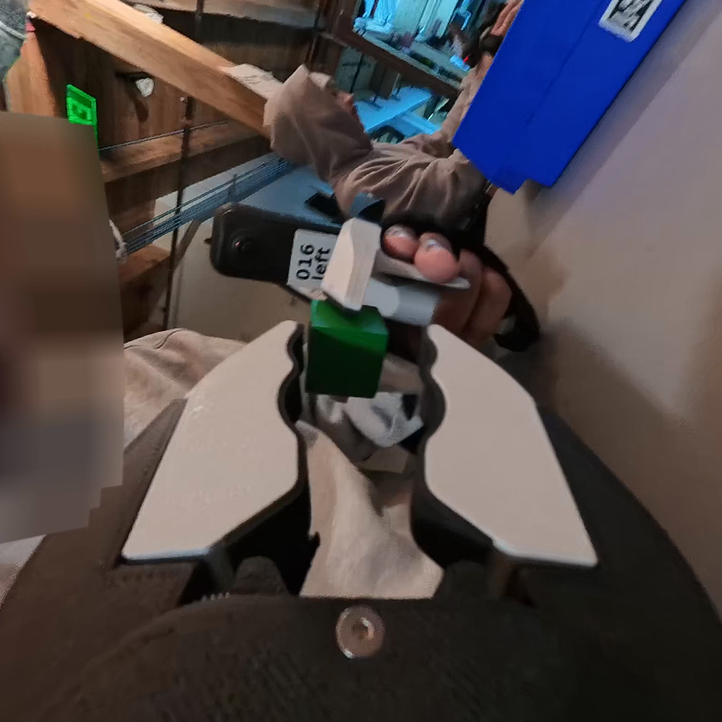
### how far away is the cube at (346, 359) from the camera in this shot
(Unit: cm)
13.5 cm.

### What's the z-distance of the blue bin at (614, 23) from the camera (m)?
0.293 m.

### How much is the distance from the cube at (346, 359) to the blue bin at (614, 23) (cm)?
35.2 cm.

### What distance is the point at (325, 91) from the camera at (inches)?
32.8 in.

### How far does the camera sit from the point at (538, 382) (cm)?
21.9 cm.

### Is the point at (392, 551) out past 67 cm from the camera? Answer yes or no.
No.

